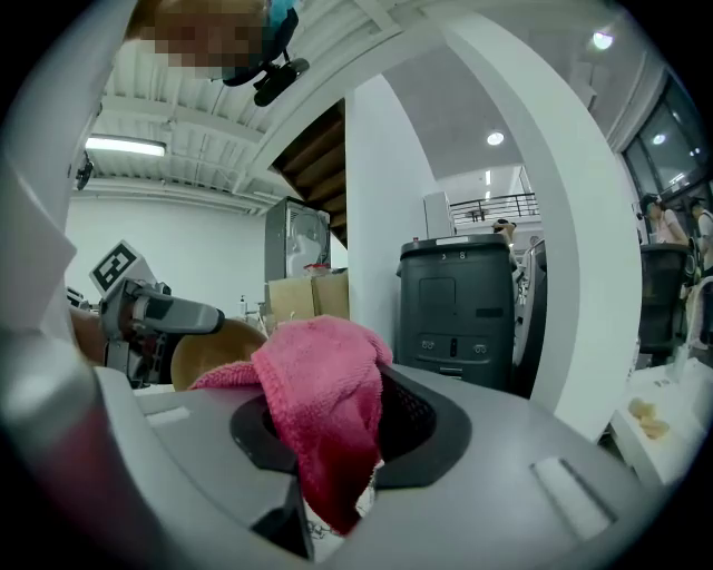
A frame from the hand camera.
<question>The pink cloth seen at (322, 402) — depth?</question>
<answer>The pink cloth seen at (322, 402) sits about 0.06 meters away.</answer>
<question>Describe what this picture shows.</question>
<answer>A wide-angle view from a gripper holding a cloth in a white-walled indoor space, with a large dark bin-like container, cardboard, a staircase and some people in the background.</answer>
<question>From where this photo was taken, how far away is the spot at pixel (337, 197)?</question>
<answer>Estimated at 2.22 meters.</answer>
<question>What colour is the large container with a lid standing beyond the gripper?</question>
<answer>Dark grey</answer>
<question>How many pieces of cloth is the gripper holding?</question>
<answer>The gripper is holding one piece of cloth.</answer>
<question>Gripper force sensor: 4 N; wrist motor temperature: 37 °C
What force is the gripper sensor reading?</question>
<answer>4 N</answer>
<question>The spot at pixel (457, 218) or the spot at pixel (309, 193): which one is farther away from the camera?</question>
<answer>Farther: the spot at pixel (457, 218)</answer>
